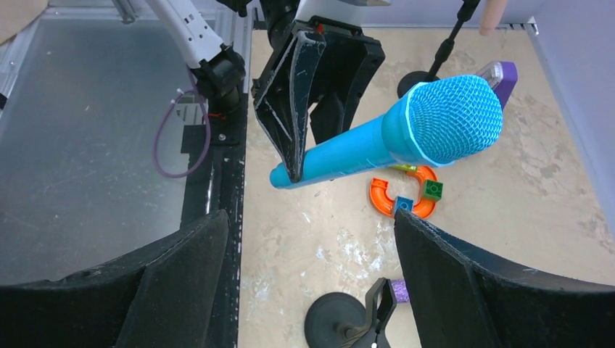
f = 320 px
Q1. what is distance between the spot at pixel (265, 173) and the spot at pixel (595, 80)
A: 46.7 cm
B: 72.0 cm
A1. B

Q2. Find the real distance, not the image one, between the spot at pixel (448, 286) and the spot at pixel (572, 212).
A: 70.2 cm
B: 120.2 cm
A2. A

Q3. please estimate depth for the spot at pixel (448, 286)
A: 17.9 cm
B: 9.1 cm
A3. B

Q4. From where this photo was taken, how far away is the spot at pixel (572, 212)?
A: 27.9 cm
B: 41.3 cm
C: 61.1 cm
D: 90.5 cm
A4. C

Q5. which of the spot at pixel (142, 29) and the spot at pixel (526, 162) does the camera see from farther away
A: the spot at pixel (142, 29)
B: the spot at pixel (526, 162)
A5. A

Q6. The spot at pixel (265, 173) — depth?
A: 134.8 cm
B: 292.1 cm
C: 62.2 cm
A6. C

